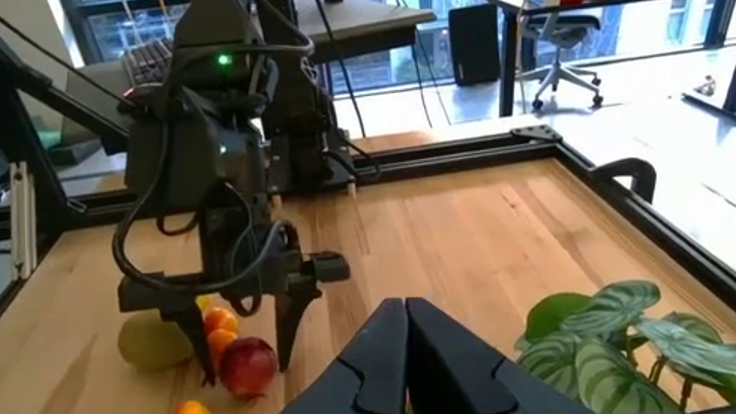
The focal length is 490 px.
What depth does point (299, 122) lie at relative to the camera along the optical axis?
2.143ft

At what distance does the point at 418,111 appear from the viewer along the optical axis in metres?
3.28

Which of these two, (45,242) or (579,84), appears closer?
(45,242)

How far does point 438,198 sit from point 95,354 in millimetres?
439

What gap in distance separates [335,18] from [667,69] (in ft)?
10.73

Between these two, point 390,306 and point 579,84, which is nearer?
point 390,306

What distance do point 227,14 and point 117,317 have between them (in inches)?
13.01

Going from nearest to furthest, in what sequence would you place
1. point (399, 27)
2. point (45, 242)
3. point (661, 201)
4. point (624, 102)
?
1. point (45, 242)
2. point (399, 27)
3. point (661, 201)
4. point (624, 102)

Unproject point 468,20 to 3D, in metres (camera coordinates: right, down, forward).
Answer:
(0.681, -1.264, 3.353)

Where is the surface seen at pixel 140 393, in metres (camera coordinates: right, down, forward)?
(-0.198, 0.162, 0.410)

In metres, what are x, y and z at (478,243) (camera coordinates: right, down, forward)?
(0.128, 0.043, 0.560)

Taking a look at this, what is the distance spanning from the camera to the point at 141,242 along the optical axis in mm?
633

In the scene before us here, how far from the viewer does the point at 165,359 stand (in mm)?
421

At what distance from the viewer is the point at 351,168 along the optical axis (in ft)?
2.31

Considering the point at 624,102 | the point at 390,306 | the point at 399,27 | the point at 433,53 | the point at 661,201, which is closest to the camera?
the point at 390,306

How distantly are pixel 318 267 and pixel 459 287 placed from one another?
166 mm

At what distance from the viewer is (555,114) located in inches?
122.93

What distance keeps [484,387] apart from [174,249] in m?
0.60

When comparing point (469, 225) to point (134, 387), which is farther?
point (469, 225)

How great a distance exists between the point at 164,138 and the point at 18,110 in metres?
0.42

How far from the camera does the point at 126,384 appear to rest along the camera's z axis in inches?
16.57

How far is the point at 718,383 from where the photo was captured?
0.744 ft

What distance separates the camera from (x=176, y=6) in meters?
3.28
